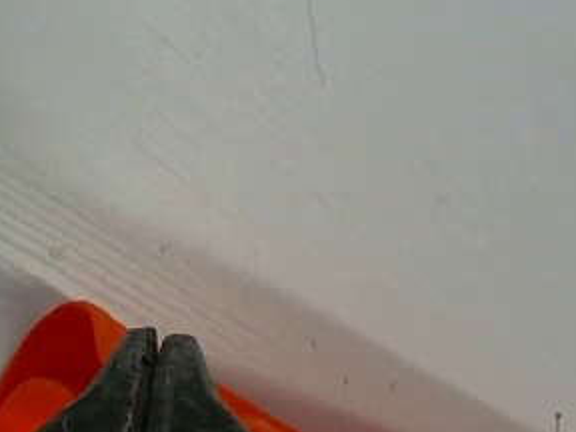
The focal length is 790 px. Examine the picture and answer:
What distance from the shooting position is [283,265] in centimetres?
25.1

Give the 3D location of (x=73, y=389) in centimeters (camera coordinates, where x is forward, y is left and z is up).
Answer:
(21.4, 6.1, -4.9)

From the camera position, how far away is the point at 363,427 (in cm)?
27.1

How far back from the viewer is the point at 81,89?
21.4cm

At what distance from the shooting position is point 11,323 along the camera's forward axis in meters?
0.204

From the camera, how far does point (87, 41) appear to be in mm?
215

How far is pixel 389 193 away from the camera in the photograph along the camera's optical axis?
27.4 cm

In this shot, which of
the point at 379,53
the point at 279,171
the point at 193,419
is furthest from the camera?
the point at 379,53

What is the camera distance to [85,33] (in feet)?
0.704

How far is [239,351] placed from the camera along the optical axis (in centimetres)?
24.3

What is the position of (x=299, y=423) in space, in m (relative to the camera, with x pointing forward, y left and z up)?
(0.256, -0.003, -0.068)

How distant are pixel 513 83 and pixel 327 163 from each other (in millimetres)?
89

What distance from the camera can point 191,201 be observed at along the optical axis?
23.3 cm

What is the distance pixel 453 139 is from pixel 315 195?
62 millimetres

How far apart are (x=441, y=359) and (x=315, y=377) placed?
5.5 centimetres

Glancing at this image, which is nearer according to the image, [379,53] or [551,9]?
[379,53]

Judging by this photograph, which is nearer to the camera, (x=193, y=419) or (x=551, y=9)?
(x=193, y=419)

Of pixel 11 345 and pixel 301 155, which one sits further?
pixel 301 155

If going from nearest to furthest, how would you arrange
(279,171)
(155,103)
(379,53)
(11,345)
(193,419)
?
1. (193,419)
2. (11,345)
3. (155,103)
4. (279,171)
5. (379,53)

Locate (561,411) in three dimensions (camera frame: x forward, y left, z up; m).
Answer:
(0.326, -0.109, -0.079)

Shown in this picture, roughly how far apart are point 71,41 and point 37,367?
9.0 cm

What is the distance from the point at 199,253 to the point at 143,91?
50mm

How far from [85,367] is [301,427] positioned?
0.079 meters
